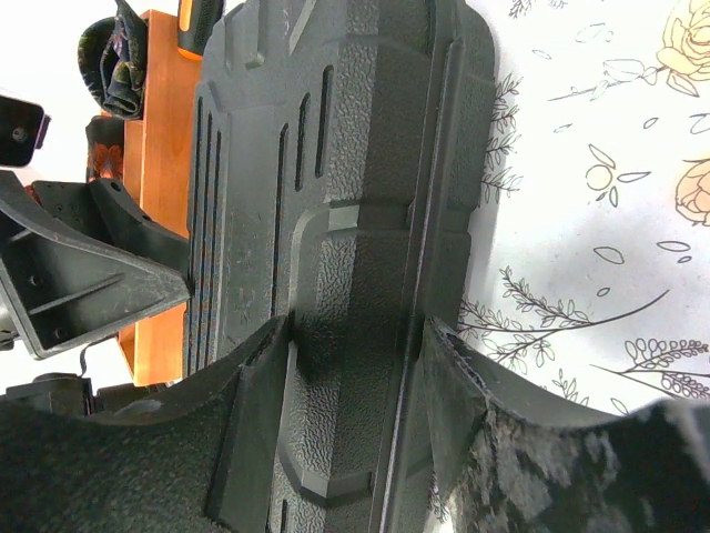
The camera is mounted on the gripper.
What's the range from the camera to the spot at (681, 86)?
Around 11.2 cm.
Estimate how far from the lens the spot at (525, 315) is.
Around 14.9 cm.
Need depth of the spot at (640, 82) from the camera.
Around 11.9 cm.
